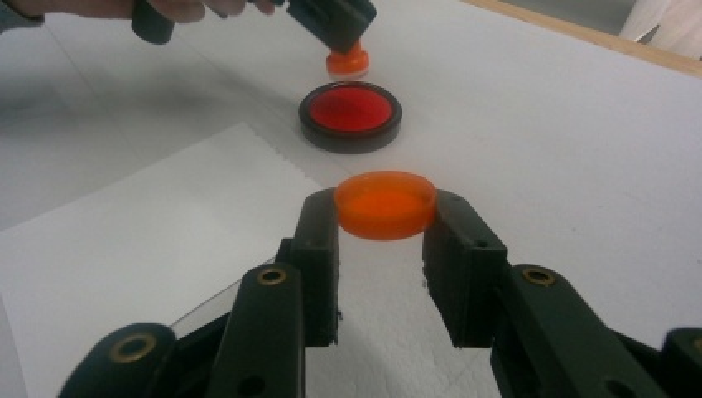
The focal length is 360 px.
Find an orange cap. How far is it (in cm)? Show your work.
Pixel: (346, 65)
Edge pixels: (328, 71), (366, 56)
Size in the image = √((366 − 328)² + (71 − 56)²) = 41 px
Physical size ≈ 2.5 cm
Distance from the camera = focal length × physical size / size in the image = 360 × 2.5 / 41 = 22.0 cm
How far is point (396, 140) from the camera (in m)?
0.24
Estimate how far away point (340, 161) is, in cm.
22.1
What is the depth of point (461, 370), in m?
0.14
